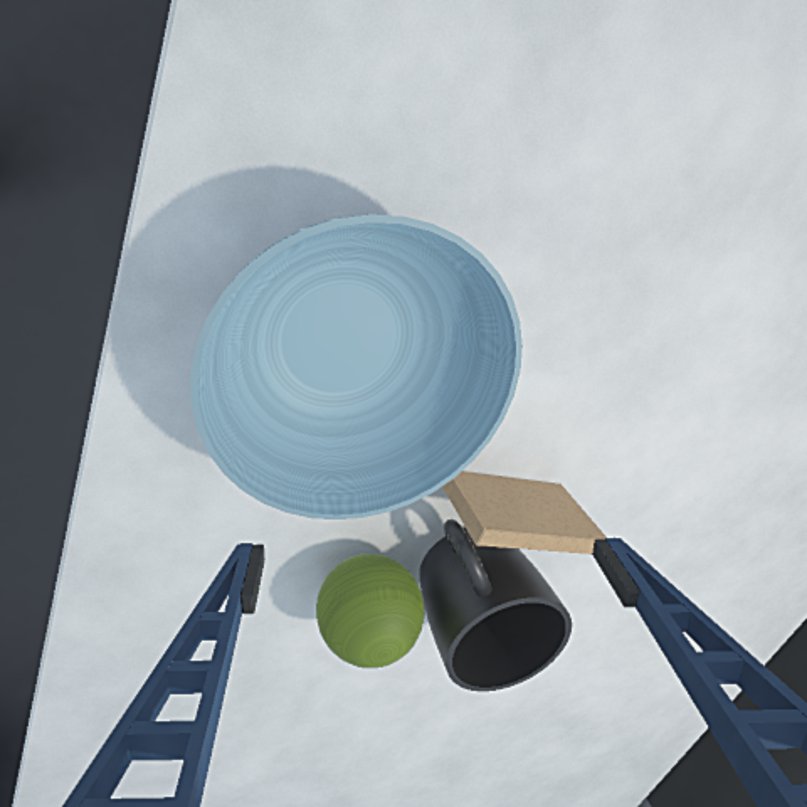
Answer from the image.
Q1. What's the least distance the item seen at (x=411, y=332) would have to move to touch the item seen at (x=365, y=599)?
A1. 2.5 in.

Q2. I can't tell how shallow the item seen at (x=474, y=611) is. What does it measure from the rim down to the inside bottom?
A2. 2.5 in.

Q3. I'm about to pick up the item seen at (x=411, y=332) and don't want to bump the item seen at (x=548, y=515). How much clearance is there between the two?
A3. 1.6 in.

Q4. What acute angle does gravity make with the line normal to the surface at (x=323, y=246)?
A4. 50 degrees.

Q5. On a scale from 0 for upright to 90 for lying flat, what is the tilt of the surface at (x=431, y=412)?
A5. 36 degrees.

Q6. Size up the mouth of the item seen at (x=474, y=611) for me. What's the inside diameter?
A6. 2.9 in.

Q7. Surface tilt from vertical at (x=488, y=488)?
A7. 0 degrees.

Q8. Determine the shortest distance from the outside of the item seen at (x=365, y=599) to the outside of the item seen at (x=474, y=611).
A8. 0.2 in.

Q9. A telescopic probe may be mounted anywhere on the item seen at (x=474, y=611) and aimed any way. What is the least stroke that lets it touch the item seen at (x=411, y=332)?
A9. 2.0 in.

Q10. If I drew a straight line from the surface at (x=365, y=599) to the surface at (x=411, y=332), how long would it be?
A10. 6.0 in.

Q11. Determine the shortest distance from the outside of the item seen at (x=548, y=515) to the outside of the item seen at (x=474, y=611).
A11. 0.2 in.

